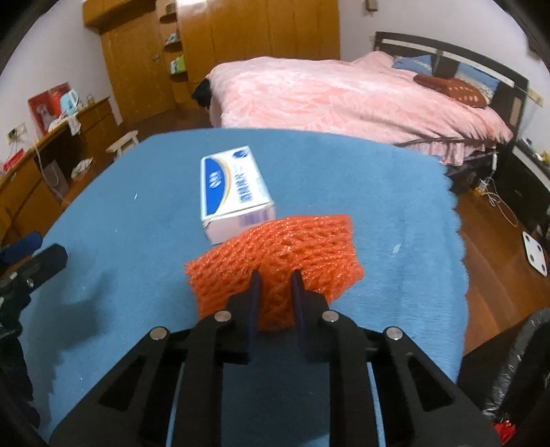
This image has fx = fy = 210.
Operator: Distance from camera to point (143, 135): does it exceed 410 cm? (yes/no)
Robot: no
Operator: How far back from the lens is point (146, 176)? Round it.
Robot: It's 27 cm away.
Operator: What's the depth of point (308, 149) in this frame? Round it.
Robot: Roughly 27 cm from the viewpoint.
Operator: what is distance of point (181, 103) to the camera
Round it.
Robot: That's 246 cm.
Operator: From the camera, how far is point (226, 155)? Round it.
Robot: 21 cm.
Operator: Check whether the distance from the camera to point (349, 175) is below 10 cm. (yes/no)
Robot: no
